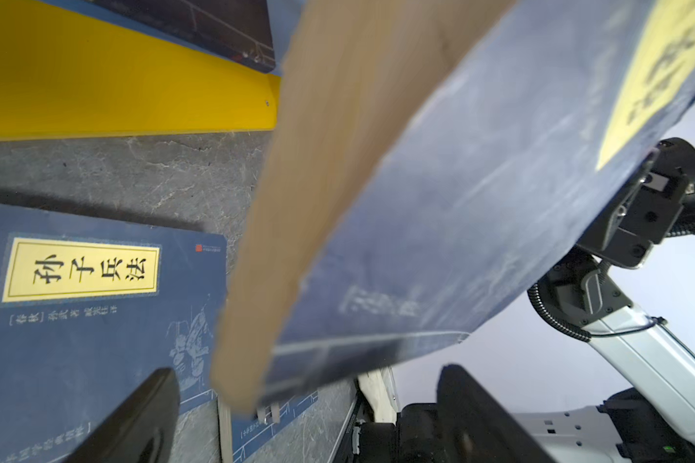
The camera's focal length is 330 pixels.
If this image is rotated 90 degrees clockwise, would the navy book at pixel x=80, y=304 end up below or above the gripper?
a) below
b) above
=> b)
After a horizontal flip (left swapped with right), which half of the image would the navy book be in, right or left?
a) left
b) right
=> b)
